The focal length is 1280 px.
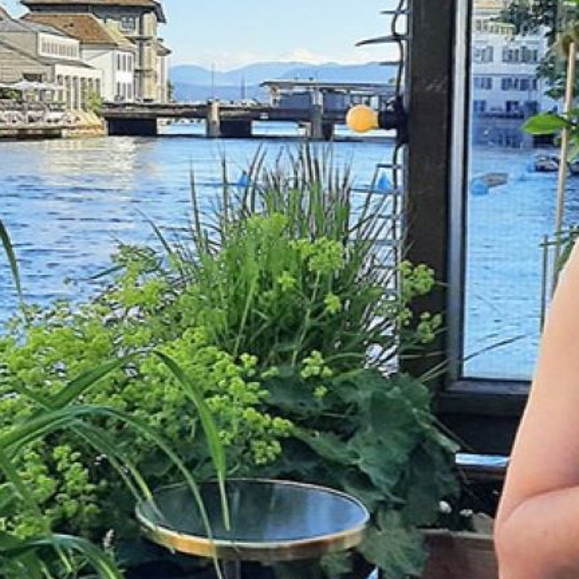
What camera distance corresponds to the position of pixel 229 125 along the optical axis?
3.07 metres

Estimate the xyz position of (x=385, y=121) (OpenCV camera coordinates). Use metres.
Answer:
(0.21, -0.36, 2.76)

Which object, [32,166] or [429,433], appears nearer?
[429,433]

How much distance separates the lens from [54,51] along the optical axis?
7.17 m

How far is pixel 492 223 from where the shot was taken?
9.17 feet

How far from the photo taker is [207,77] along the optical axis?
5062 mm

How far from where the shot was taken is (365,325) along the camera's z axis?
2.41m

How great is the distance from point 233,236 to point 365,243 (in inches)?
11.6

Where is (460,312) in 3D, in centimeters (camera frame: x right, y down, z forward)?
(37, 5, 278)

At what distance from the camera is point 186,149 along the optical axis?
284 cm

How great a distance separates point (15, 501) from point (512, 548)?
1.52 feet

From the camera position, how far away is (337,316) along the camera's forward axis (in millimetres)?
2324

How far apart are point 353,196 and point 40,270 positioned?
830 mm

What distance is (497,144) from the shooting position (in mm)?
2769

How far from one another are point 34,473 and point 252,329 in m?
0.98

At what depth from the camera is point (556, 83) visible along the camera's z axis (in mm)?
2799

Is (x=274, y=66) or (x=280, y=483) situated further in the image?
(x=274, y=66)

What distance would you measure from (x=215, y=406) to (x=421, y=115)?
4.09 ft

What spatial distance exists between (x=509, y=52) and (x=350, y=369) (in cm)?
89

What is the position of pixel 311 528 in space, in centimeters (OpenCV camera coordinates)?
(3, 29, 154)

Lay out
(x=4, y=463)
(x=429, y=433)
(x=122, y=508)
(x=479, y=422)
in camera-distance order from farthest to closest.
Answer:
(x=479, y=422), (x=429, y=433), (x=122, y=508), (x=4, y=463)

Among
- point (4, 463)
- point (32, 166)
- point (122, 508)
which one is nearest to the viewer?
point (4, 463)

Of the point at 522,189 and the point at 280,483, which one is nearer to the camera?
the point at 280,483
